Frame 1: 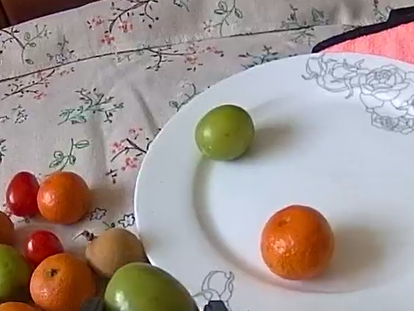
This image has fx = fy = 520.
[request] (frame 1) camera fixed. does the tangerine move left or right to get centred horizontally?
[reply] left
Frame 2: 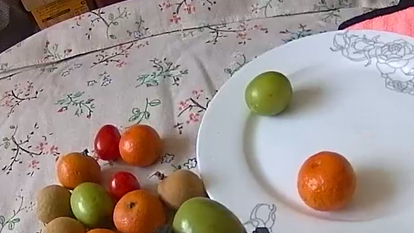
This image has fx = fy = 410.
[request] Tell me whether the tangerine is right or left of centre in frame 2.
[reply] right
